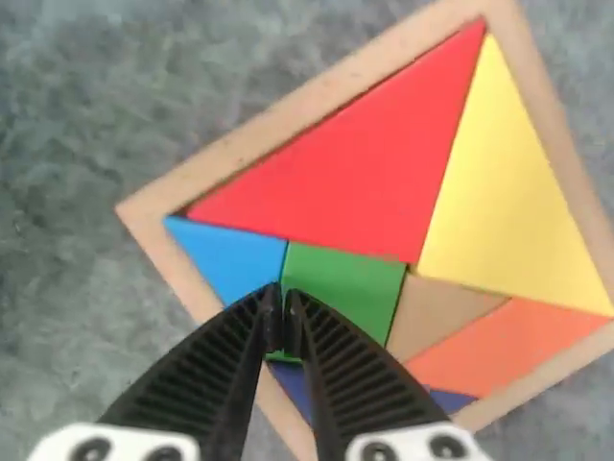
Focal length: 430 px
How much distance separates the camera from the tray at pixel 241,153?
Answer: 0.118 m
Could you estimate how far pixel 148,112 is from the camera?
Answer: 0.118 m
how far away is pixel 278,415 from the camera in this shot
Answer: 0.134 m
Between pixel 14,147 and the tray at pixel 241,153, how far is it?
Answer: 0.060 m
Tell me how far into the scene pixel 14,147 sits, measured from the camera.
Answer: 0.116 m
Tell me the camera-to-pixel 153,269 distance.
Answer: 0.127 m
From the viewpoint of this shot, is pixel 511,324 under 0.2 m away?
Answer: yes
